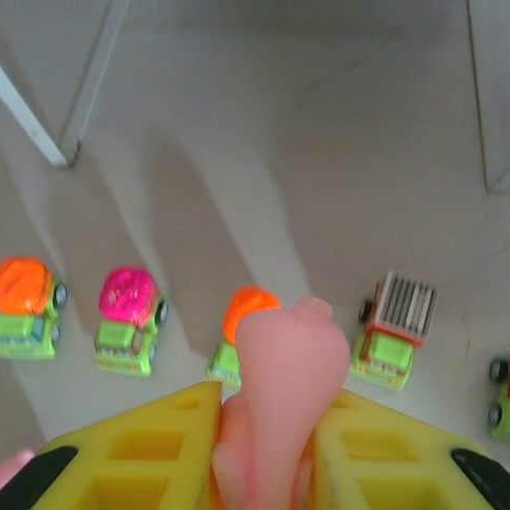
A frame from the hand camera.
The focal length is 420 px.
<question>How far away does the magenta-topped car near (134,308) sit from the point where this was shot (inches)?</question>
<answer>Around 8.1 in.</answer>
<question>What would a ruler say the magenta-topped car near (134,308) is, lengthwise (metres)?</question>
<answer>Around 0.056 m.</answer>
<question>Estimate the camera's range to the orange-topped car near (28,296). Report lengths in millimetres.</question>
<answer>Around 209 mm.</answer>
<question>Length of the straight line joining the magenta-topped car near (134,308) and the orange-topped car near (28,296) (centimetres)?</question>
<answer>Around 5.5 cm.</answer>
